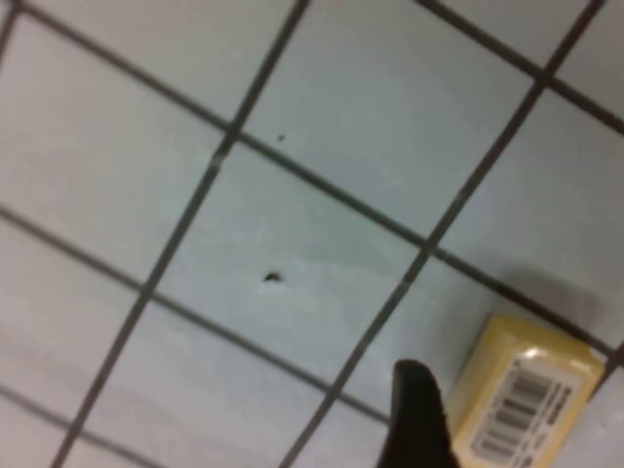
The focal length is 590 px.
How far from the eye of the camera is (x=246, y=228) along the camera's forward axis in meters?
0.149

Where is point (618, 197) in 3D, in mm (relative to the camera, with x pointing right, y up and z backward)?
(74, 12, -143)

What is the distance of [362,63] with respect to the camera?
0.451 feet

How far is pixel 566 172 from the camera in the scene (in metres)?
0.142

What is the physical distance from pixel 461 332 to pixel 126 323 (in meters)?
0.088

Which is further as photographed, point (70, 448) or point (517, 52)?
point (70, 448)

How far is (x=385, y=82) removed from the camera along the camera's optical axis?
138 millimetres

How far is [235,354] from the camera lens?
0.158 metres

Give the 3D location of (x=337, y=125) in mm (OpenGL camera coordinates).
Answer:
(7, 29, -141)

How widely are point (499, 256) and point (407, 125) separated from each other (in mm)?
40

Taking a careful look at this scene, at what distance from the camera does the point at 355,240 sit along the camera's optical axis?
0.488ft

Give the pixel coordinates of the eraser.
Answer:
[523,400]

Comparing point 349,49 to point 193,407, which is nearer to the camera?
point 349,49

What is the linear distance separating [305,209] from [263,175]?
0.013 metres

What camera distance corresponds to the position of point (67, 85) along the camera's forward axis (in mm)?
141

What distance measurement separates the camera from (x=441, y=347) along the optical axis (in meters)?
0.155

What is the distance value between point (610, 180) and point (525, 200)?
0.021 metres
